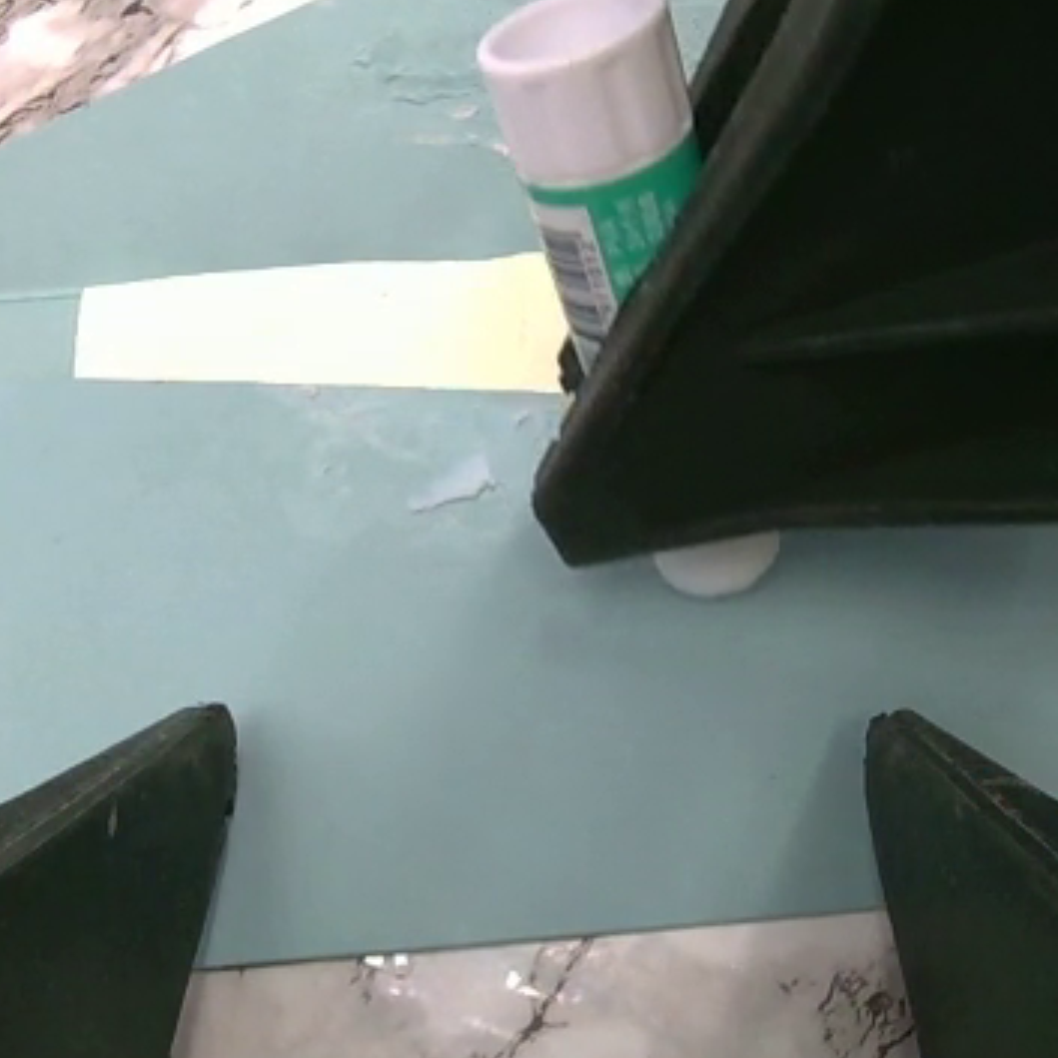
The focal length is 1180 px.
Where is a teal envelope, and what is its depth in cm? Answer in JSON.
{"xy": [505, 747], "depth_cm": 15.5}
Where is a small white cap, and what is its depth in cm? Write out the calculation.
Location: (582, 73)
Endpoints: (499, 114), (679, 54)
Size in pixels = √((679 − 499)² + (114 − 54)²) = 190 px
True size ≈ 1.9 cm
Depth = focal length × true size ÷ size in pixels = 1180 × 1.9 ÷ 190 = 11.8 cm
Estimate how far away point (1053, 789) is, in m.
0.152
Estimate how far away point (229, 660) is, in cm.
16.0
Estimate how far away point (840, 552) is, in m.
0.168
